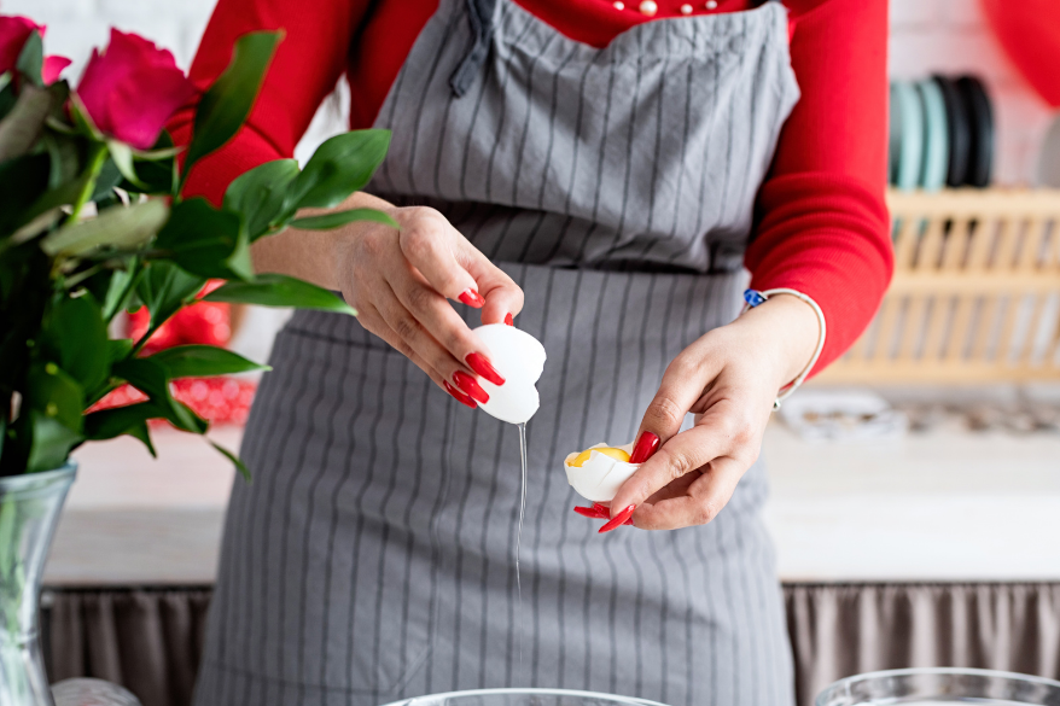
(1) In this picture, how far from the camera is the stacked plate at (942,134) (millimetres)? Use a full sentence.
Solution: The stacked plate at (942,134) sits 2251 millimetres from the camera.
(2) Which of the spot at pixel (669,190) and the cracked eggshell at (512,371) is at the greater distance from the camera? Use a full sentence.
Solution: As for the spot at pixel (669,190) and the cracked eggshell at (512,371), the farther away is the spot at pixel (669,190).
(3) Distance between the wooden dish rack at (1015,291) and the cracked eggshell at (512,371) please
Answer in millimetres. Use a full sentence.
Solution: A straight line from the wooden dish rack at (1015,291) to the cracked eggshell at (512,371) would be 1362 millimetres long.
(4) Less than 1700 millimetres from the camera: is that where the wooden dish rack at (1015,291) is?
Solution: Nope
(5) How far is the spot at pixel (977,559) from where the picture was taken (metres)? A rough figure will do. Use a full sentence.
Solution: The spot at pixel (977,559) appears at a camera distance of 1.85 metres.
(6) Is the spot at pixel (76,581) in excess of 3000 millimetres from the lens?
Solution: Nope
